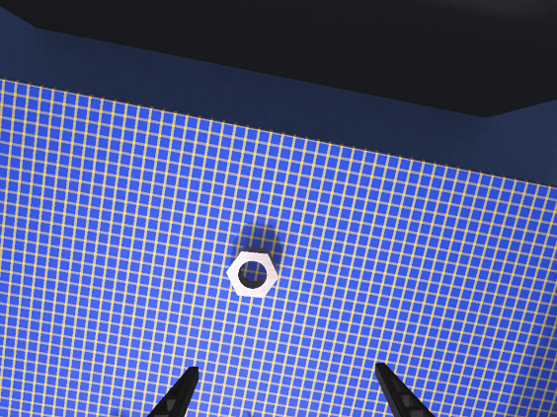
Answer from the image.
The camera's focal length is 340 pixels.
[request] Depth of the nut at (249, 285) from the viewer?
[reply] 9.6 inches
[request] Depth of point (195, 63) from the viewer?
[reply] 33.9 inches
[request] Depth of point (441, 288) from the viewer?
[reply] 10.1 inches
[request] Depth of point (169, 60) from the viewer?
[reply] 33.9 inches
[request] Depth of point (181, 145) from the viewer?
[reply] 9.6 inches
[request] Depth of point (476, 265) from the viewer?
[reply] 10.0 inches
